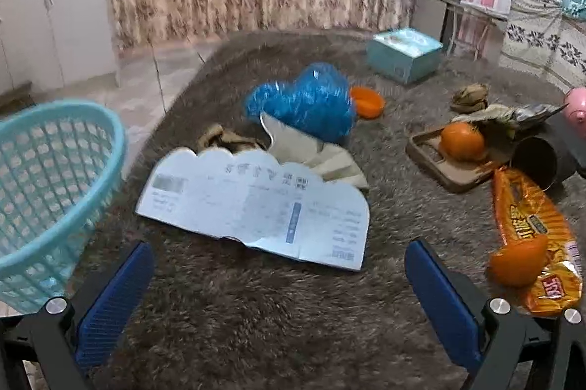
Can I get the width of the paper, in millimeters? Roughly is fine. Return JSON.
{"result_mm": 55}

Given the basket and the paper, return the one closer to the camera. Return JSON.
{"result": "paper"}

